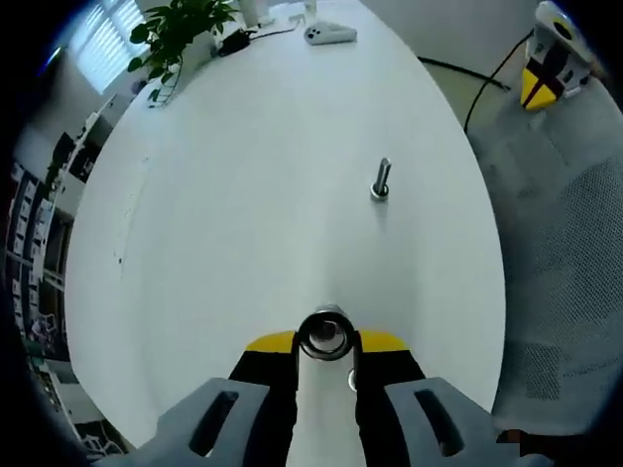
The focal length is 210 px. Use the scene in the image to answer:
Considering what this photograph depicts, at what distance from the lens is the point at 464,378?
0.480 feet

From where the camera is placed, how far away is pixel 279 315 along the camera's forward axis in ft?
0.67

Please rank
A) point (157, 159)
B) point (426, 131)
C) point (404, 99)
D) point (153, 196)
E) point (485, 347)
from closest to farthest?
point (485, 347)
point (426, 131)
point (404, 99)
point (153, 196)
point (157, 159)

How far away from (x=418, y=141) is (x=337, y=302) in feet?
0.77

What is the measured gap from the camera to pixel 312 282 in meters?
0.21

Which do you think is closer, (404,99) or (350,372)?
(350,372)

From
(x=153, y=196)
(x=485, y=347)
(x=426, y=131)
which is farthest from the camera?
(x=153, y=196)

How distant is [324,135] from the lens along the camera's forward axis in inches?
10.46

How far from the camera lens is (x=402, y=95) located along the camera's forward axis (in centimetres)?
27.5

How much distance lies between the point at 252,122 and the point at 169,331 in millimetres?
340

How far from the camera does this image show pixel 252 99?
1.065 ft

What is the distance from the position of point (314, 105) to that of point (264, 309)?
0.986 ft

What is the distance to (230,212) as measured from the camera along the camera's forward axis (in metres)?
0.25

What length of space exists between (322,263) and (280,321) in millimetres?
76

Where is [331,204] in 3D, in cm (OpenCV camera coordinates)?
(2.3, -3.2, 23.2)

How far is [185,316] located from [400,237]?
0.28 metres

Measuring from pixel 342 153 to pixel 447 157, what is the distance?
147 mm

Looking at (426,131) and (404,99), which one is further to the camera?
(404,99)

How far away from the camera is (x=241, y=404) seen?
46 millimetres

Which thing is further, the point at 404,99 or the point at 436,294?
the point at 404,99

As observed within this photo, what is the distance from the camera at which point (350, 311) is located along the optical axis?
195 millimetres

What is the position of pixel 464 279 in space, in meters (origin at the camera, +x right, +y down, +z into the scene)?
(0.168, 0.050, 0.183)

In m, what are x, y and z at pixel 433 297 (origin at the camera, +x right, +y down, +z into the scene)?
(0.126, 0.067, 0.184)
